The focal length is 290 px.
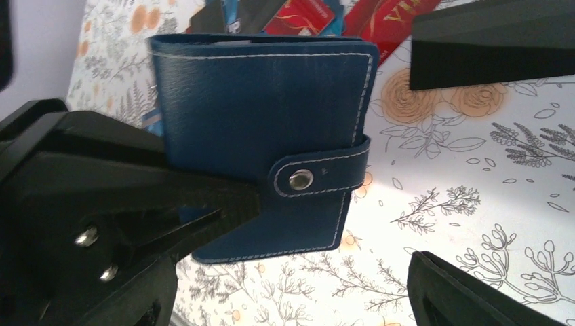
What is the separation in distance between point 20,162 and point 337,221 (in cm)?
12.2

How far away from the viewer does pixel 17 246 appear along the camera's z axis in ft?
0.295

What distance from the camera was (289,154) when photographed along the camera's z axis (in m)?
0.115

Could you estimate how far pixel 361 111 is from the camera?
0.364 feet

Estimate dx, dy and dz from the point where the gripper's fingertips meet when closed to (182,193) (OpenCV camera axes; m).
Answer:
(-0.041, -0.024, 0.012)

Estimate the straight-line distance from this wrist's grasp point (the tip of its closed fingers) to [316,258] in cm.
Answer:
14.1

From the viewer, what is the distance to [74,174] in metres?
0.094

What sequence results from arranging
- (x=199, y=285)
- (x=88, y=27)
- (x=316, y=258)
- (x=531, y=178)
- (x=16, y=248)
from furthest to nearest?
(x=88, y=27) > (x=199, y=285) > (x=316, y=258) > (x=531, y=178) > (x=16, y=248)

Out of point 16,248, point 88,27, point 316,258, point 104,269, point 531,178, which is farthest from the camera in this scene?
point 88,27

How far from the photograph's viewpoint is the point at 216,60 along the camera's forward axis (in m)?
0.090

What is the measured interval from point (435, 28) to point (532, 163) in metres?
0.103

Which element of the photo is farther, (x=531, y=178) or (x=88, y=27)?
(x=88, y=27)

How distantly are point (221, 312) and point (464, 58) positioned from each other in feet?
0.954

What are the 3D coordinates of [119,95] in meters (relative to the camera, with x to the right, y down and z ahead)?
(-0.251, -0.104, 0.428)

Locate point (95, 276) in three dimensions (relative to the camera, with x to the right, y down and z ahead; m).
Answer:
(-0.072, 0.042, 0.108)

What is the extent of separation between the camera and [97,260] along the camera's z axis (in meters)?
0.107

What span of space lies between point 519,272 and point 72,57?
28.42 inches

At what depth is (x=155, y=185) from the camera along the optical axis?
102mm

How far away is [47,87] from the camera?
0.537m

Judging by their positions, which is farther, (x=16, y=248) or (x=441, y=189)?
(x=441, y=189)

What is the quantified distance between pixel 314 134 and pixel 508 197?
13.1 centimetres

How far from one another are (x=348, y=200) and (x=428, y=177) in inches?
3.34

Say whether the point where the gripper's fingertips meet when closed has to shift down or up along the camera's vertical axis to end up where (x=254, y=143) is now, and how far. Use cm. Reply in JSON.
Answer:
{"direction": "up", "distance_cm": 4.2}

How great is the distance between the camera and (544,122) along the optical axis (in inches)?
6.27

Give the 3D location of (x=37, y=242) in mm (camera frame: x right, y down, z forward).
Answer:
(-80, 24, 91)

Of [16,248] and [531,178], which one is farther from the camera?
[531,178]

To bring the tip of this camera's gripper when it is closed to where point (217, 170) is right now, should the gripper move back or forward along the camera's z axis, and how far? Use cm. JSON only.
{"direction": "forward", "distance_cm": 1.7}
